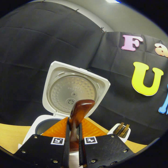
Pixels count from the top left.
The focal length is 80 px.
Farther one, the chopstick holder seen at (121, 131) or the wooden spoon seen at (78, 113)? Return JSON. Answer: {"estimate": "chopstick holder"}
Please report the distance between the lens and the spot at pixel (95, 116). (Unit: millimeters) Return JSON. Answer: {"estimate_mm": 777}
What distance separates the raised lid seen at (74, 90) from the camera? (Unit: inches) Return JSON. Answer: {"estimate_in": 10.8}
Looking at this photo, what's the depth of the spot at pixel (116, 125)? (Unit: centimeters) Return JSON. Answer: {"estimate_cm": 36.9}
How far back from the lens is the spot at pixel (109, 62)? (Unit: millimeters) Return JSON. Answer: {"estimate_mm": 876}
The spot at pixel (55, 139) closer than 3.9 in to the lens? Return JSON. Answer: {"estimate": true}
